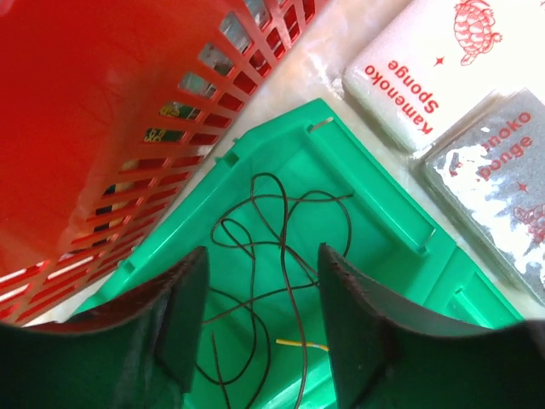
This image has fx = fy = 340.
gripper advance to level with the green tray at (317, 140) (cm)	7.3
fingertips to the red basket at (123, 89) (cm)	8.4
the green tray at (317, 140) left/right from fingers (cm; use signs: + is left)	-3.0
